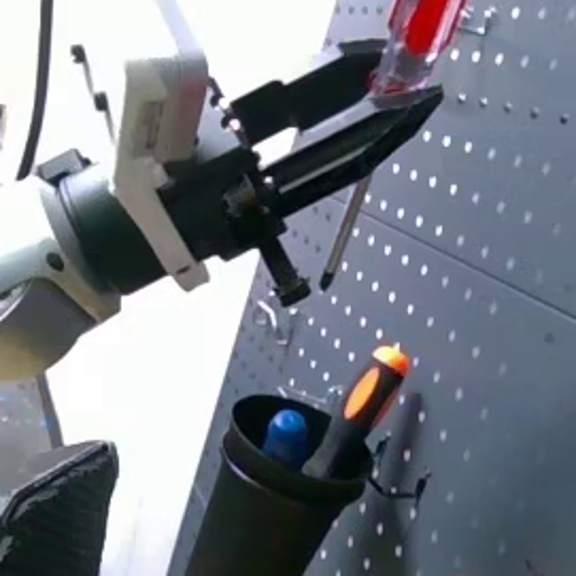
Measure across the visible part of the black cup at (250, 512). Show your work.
Actual size ≈ 6.5 cm
Edges: (211, 498), (323, 538)
Size in pixels = √((323 − 211)² + (538 − 498)²) = 119 px
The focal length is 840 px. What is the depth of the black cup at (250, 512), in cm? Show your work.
Distance = focal length × actual size ÷ size in pixels = 840 × 6.5 ÷ 119 = 45.9 cm
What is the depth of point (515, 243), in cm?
42.6
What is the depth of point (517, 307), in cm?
41.9
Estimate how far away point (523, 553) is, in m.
0.39
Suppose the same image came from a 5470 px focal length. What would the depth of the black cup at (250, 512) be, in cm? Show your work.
Distance = focal length × actual size ÷ size in pixels = 5470 × 6.5 ÷ 119 = 298.8 cm
